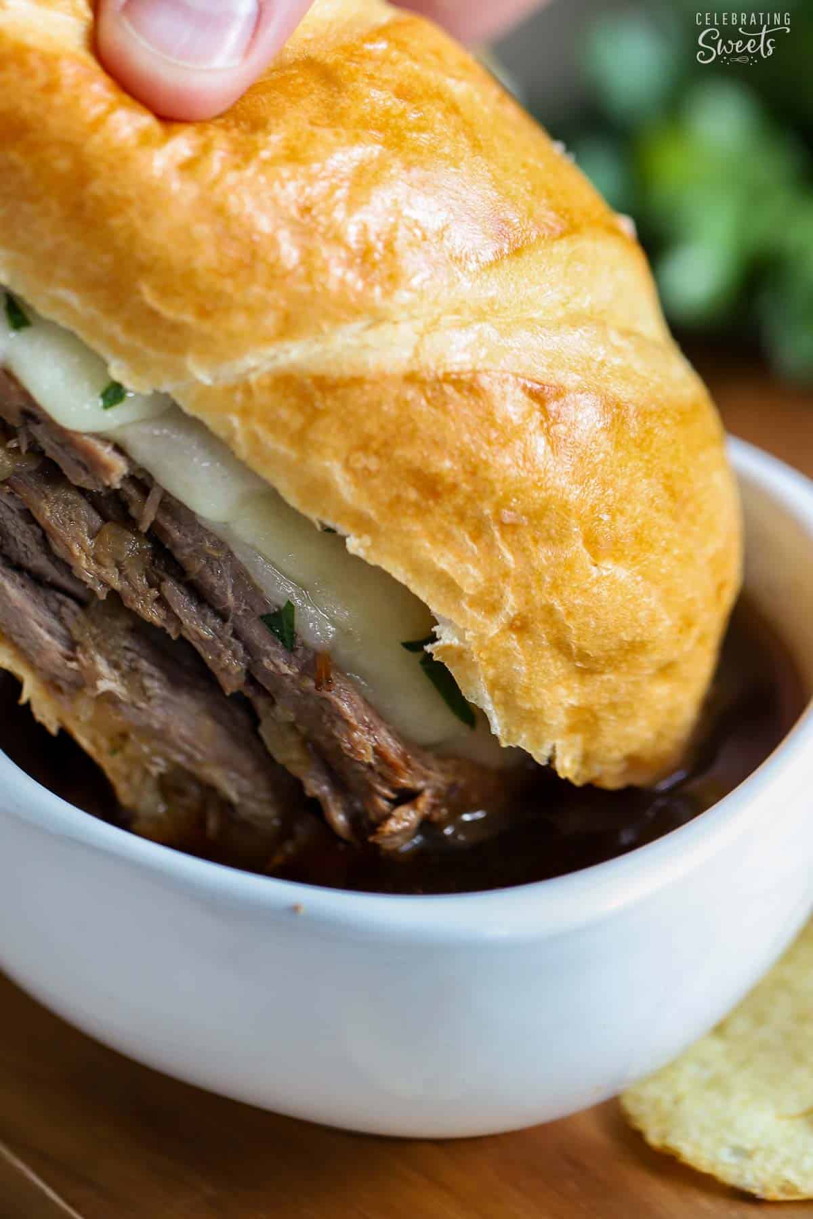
From the image, estimate how long the chopped parsley garnish near 442,680 really is.
Answer:
Around 0.5 inches
